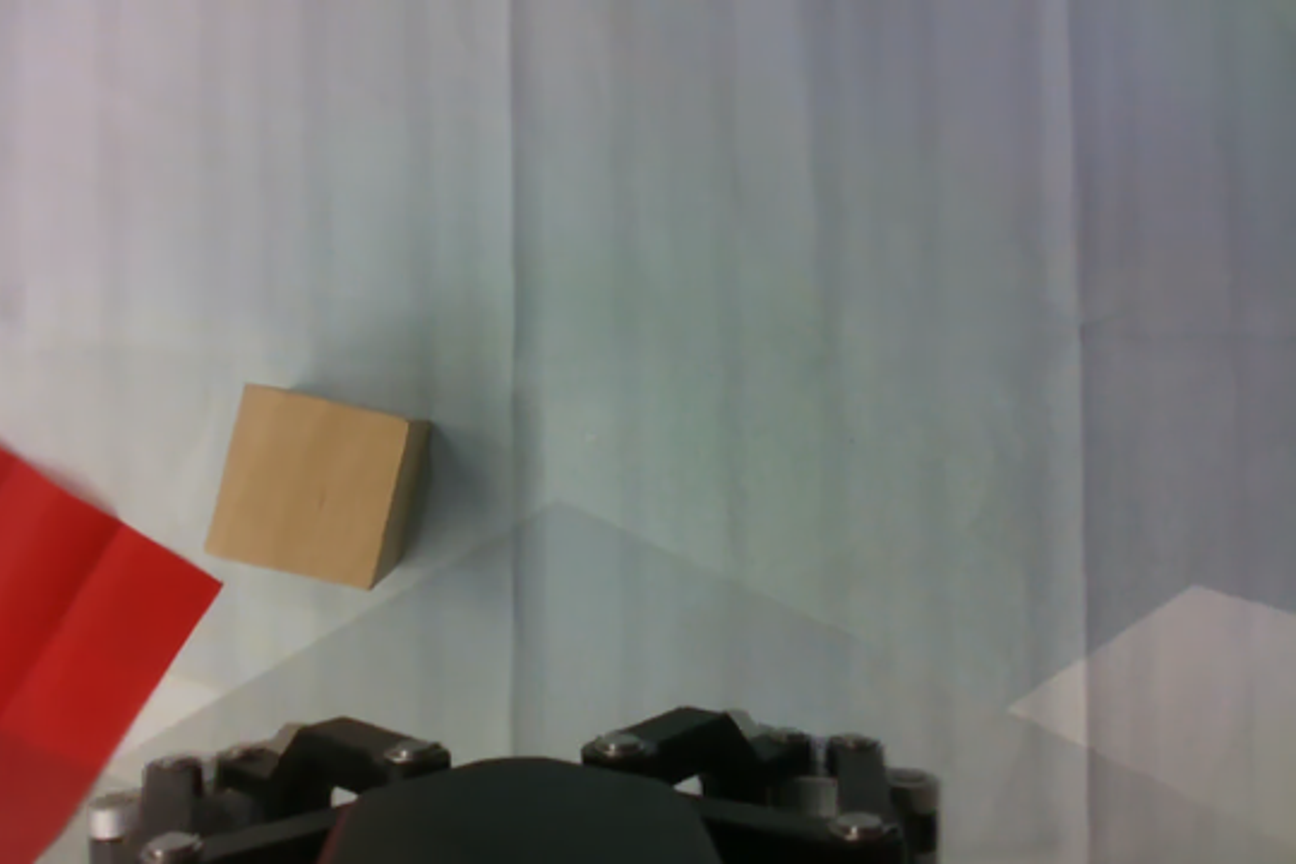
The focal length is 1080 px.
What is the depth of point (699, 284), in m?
0.427
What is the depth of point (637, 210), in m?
0.426
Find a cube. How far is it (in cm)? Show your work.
Pixel: (322, 466)
Edges: (299, 573), (338, 404)
Size in the image = sqrt((338 - 299)**2 + (573 - 404)**2) = 173 px
Physical size ~ 5.8 cm
Distance = focal length * physical size / size in the image = 1080 * 5.8 / 173 = 36.2 cm
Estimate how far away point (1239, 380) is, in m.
0.431
